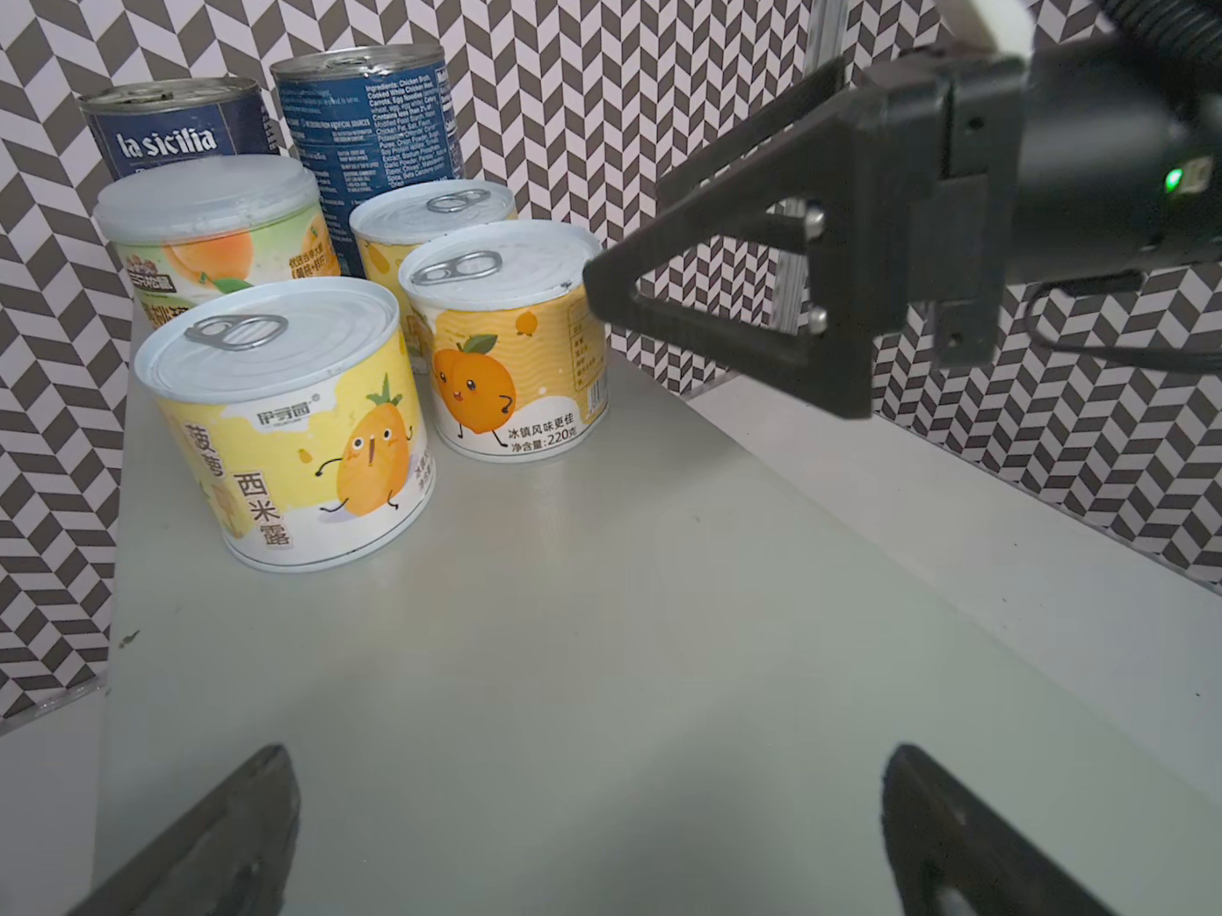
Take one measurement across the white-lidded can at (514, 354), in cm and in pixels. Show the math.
Real span ≈ 9.1 cm
Opposite edges: (493, 224), (531, 457)
Span in the image = √((531 - 493)² + (457 - 224)²) = 236 px
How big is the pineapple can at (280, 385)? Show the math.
Real span ≈ 9.7 cm
Opposite edges: (249, 289), (340, 563)
Span in the image = √((340 - 249)² + (563 - 289)²) = 289 px
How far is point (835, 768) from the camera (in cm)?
13.5
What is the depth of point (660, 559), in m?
0.185
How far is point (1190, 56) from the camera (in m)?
0.122
